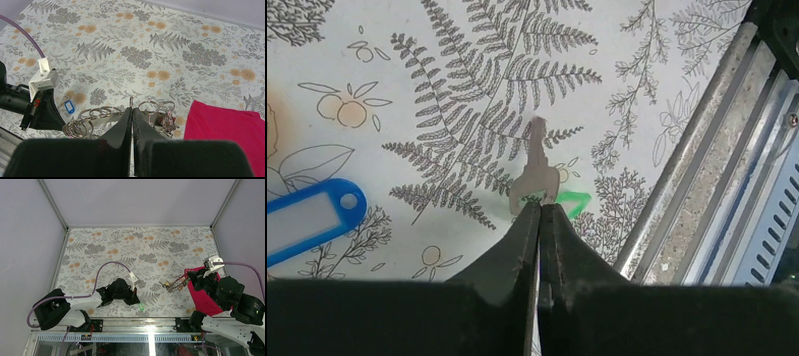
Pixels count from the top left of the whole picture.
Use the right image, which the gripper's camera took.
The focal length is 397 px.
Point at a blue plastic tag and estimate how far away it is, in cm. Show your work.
Location: (290, 222)
Edge pixels: (284, 196), (306, 250)
Size in the image = √((306 − 284)² + (250 − 196)²) = 58 px
Real size ≈ 2.2 cm
Depth = focal length × real size / size in the image = 397 × 2.2 / 58 = 15.1 cm
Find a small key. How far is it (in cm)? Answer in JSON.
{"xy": [533, 181], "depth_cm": 18.9}
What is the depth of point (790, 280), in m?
0.30
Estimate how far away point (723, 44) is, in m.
0.26
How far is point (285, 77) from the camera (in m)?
0.14
